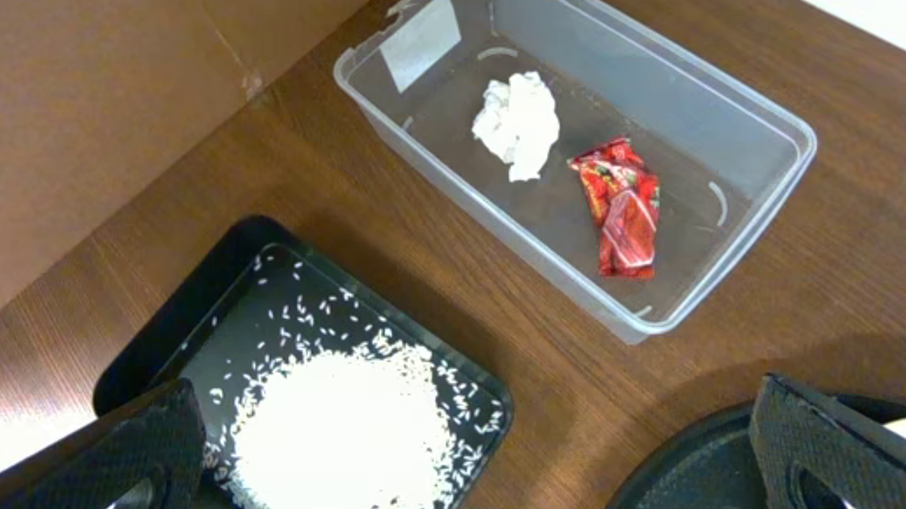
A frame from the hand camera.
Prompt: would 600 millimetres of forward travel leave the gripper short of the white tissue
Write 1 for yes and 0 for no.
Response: 0

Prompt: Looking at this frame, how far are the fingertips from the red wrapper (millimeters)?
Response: About 366 millimetres

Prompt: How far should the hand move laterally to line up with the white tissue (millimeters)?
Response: Right 29 millimetres

